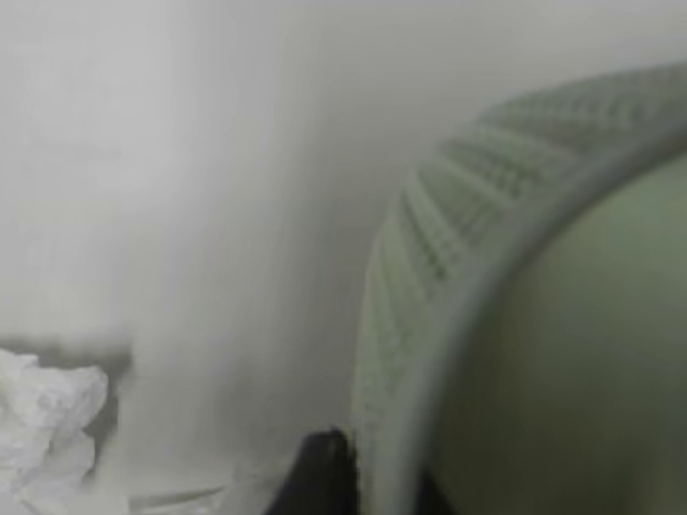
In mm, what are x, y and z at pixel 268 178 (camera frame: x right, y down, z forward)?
(-20, -21, 223)

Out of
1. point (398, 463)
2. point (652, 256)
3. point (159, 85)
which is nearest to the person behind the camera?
point (398, 463)

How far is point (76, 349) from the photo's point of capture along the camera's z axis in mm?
227

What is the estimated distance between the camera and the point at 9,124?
214 millimetres

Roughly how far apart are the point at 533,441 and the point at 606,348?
0.023m

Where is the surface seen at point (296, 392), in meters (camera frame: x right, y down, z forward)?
(-0.013, 0.039, 0.236)

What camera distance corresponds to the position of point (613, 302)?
0.157m

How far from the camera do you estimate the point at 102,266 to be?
22.3cm

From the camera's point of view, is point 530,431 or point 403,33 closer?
point 530,431

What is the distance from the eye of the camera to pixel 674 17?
0.741ft

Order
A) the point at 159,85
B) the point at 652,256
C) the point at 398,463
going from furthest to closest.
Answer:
the point at 159,85 > the point at 652,256 > the point at 398,463

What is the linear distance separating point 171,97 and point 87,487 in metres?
0.112

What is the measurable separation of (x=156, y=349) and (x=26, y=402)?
0.118 ft

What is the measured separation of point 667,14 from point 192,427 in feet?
0.565

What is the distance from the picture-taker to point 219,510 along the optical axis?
0.240 m

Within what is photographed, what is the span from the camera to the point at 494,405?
15.6cm

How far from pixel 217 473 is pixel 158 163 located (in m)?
0.090

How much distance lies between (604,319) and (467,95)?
0.088m

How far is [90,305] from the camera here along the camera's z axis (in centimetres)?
22.5

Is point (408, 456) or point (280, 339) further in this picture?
point (280, 339)

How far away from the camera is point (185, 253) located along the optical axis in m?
0.225

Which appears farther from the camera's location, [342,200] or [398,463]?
[342,200]

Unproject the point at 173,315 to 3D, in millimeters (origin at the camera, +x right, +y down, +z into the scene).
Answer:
(-47, 16, 228)
